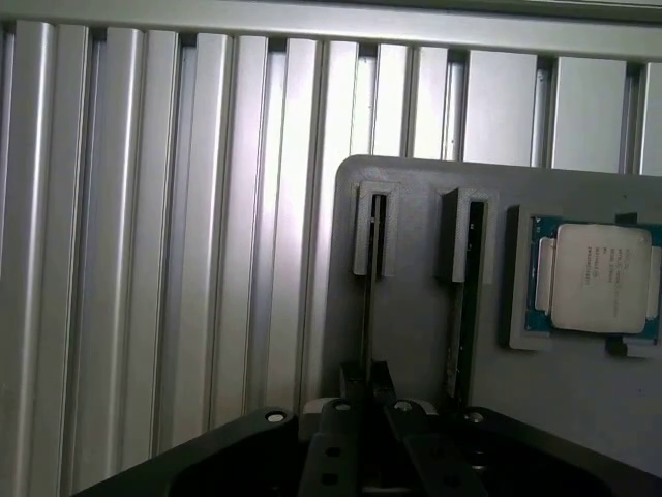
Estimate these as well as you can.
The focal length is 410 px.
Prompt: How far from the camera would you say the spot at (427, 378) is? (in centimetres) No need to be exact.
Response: ~17 cm

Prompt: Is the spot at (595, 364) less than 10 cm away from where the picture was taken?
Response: no

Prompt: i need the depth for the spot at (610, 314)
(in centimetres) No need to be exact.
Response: ~16 cm

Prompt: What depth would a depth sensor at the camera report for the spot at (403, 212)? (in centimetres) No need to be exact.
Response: ~17 cm

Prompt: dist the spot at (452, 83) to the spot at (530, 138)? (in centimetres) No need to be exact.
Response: ~4 cm

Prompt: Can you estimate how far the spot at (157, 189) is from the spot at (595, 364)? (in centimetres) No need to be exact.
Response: ~20 cm

